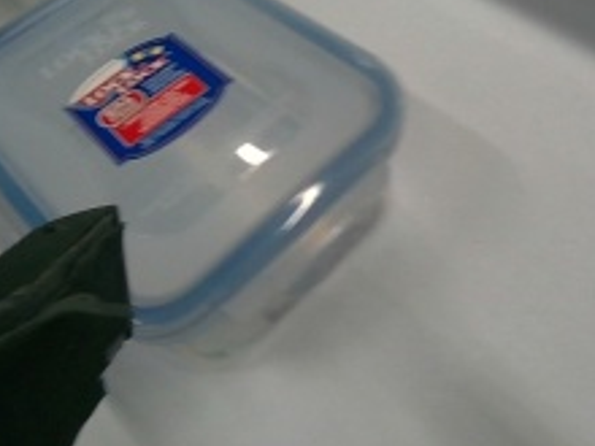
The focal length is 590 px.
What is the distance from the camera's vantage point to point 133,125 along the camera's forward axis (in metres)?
0.157

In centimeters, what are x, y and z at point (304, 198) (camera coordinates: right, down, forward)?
(0.2, -0.6, 13.9)

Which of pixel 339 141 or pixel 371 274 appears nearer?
pixel 339 141

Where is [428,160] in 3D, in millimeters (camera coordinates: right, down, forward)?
(44, -21, 194)

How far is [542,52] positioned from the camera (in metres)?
0.207

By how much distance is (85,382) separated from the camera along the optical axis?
0.076 m

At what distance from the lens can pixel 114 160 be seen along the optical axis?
153 millimetres

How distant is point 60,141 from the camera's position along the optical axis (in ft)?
0.524

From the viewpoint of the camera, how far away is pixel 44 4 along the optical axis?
0.190 meters

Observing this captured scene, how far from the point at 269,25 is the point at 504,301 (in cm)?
10.4

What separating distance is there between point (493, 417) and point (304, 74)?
0.336ft

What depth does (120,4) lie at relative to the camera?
0.185 m

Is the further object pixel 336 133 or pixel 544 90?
pixel 544 90

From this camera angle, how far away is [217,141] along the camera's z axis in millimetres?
149

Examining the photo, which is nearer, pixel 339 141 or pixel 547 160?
pixel 339 141

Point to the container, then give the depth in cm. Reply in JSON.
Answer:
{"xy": [169, 125], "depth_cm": 15.5}

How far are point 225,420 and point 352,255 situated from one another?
5.9 centimetres
